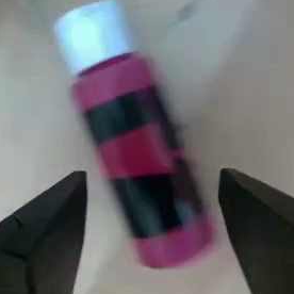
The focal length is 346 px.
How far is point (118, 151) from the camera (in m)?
0.13
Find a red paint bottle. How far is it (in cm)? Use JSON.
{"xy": [132, 156], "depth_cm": 13.3}
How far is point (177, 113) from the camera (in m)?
0.15
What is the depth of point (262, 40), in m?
0.15
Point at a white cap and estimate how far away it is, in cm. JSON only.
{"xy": [93, 32], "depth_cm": 13.5}
